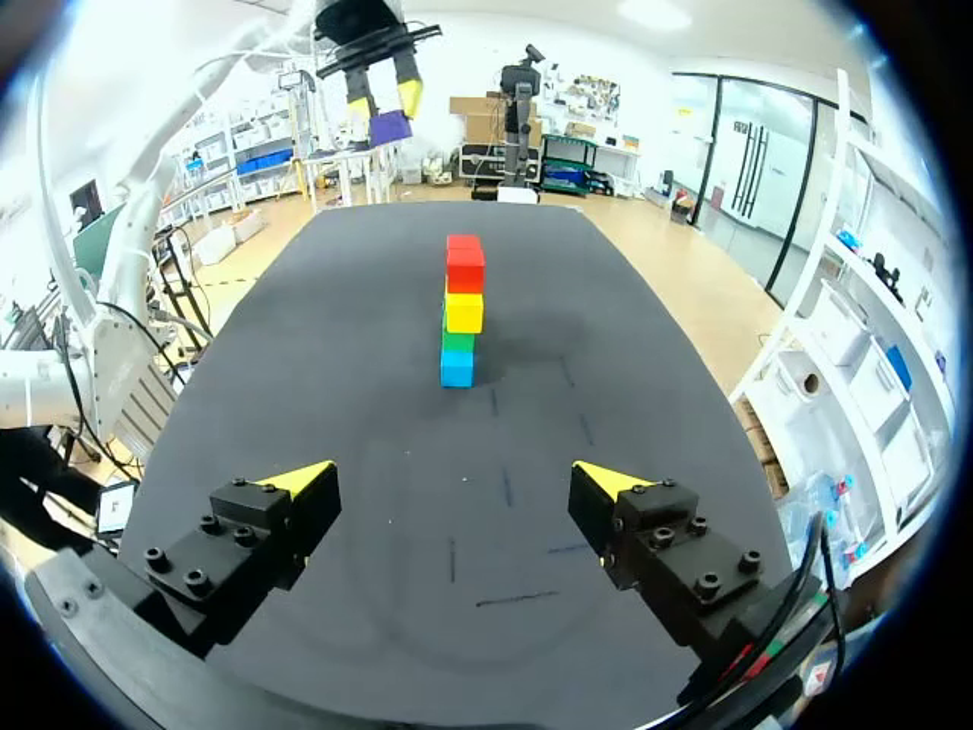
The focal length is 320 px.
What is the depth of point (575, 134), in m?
3.698
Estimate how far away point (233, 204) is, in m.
3.210
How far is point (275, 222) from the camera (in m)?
2.906
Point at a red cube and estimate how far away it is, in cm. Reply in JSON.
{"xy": [464, 262], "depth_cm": 25.9}
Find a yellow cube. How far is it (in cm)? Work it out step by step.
Pixel: (464, 307)
Edge pixels: (464, 294), (464, 333)
Span in the image = 333 - 294 = 39 px
Physical span ~ 3.4 cm
Depth = focal length * physical span / span in the image = 320 * 3.4 / 39 = 27.9 cm
